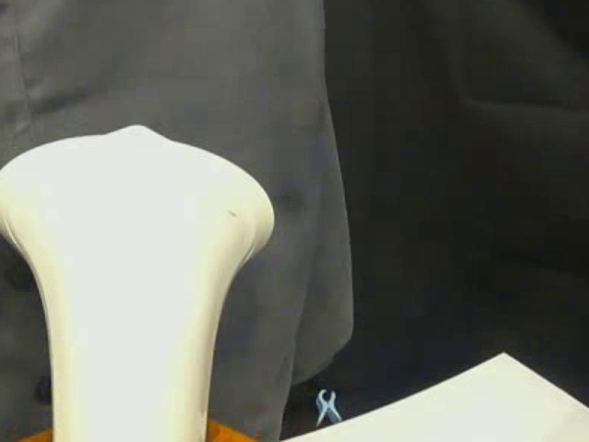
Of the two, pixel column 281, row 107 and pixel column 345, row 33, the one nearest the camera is pixel column 281, row 107.
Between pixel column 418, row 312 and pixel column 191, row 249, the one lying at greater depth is pixel column 418, row 312.
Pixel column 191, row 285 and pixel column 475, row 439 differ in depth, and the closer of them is pixel column 191, row 285.
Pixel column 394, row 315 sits 1193 millimetres from the camera.
